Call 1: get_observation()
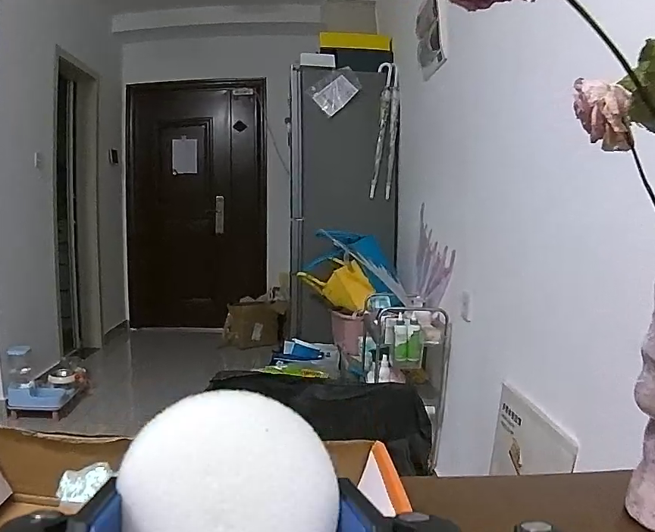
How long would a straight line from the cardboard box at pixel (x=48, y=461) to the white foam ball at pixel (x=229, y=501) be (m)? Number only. 0.35
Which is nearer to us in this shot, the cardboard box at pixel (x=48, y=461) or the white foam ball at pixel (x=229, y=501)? white foam ball
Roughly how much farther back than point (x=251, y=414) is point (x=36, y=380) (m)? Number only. 2.55
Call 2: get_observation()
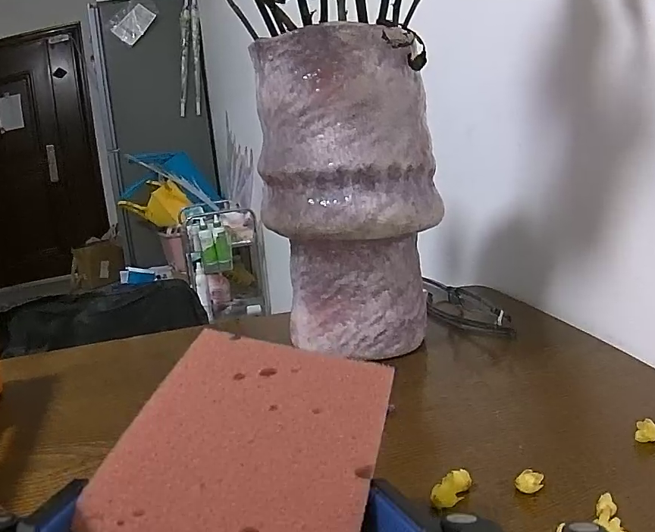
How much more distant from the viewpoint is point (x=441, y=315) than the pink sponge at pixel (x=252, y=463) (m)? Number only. 0.36
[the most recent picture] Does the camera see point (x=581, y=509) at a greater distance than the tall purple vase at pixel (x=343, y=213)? Nope.
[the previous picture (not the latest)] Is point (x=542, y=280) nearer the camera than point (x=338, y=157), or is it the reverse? point (x=542, y=280)
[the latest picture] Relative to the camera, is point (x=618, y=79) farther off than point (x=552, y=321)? Nope.
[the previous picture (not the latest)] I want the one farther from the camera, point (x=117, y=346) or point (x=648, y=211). point (x=117, y=346)
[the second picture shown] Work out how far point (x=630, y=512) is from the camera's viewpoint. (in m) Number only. 0.22
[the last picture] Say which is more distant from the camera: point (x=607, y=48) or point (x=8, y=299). point (x=8, y=299)
